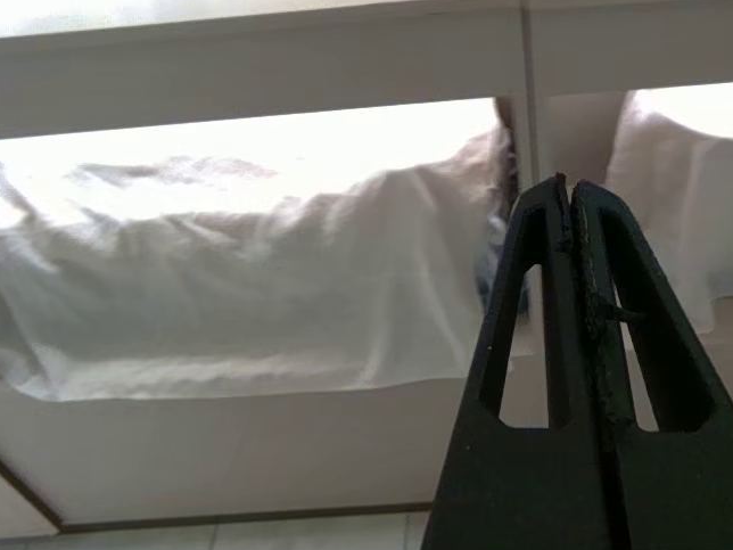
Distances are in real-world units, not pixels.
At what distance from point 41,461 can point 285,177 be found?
58.5 centimetres

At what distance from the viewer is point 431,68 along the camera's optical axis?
0.65 metres

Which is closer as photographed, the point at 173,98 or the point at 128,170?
the point at 173,98

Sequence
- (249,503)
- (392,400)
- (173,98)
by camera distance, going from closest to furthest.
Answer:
(173,98), (392,400), (249,503)

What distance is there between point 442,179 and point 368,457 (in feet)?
1.51

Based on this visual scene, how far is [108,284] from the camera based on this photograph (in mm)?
1039

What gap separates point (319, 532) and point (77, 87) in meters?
0.83

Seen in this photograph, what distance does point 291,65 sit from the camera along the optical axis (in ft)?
2.17

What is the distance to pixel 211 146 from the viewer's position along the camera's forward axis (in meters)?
1.01

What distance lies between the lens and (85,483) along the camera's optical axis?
48.79 inches

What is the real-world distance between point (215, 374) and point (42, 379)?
233 millimetres

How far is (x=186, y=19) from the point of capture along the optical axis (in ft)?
2.11

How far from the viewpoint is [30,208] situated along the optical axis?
1.05 metres

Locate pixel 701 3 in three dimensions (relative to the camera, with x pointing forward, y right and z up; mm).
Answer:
(566, 275, 225)

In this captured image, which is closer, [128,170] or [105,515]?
[128,170]

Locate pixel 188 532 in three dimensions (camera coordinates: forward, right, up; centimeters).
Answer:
(132.1, -28.7, -42.6)

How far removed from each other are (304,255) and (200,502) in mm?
527

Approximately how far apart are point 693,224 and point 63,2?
0.70 metres

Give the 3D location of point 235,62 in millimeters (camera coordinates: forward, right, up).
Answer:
(668, -111, 186)

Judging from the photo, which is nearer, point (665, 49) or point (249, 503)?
point (665, 49)

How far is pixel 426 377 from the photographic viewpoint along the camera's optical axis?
3.147 feet

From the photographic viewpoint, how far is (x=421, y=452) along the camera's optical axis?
3.636 feet

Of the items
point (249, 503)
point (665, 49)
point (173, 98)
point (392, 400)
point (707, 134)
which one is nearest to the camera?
point (665, 49)
